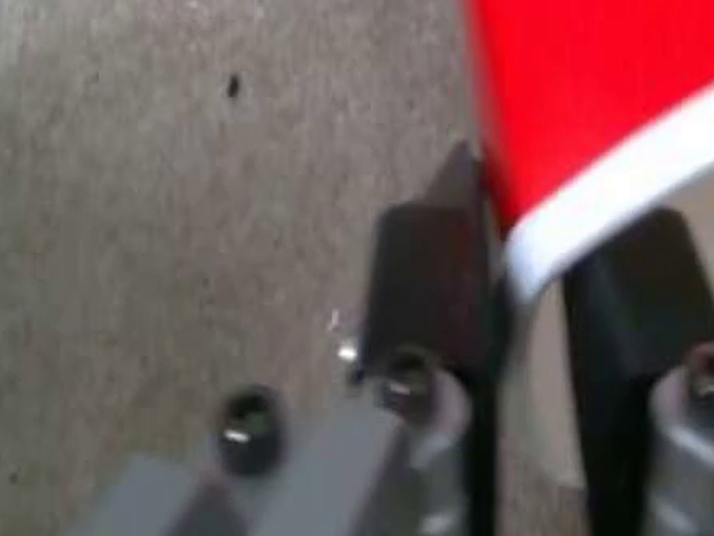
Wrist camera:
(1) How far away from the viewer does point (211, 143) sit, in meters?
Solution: 0.227 meters
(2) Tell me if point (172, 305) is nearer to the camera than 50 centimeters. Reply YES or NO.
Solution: YES
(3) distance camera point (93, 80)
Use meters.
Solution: 0.247 meters
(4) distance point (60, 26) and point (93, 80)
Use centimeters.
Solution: 2.3 centimeters
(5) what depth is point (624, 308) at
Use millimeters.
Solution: 95 millimeters
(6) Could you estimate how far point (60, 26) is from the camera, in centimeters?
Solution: 25.8 centimeters
